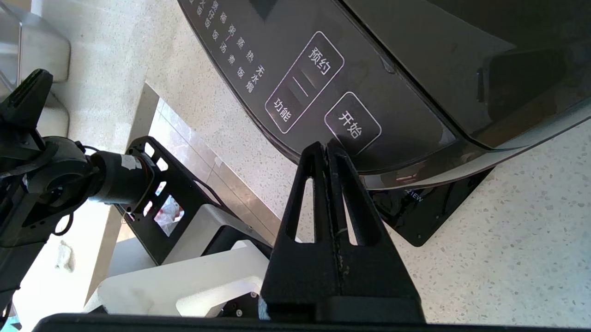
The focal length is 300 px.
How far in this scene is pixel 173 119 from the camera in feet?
1.776

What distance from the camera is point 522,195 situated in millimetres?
242

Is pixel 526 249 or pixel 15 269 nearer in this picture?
pixel 526 249

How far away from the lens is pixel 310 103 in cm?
14.8

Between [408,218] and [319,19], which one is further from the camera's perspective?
[408,218]

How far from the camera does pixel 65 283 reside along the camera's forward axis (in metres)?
0.863

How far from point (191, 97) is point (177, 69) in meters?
0.059

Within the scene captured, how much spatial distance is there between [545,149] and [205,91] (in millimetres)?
424

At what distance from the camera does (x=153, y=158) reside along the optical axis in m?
0.564

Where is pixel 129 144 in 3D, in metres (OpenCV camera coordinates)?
(-0.353, -0.046, 0.629)

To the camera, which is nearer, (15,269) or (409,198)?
(409,198)

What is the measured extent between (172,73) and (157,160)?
0.164 metres

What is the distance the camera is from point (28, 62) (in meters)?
0.683

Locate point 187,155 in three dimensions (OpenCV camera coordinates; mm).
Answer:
(-190, -19, 523)

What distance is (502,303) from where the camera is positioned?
260 mm

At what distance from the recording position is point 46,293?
0.940 meters

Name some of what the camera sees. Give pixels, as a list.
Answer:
- white-outlined button (353,123)

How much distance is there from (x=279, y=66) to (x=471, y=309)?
0.281 metres
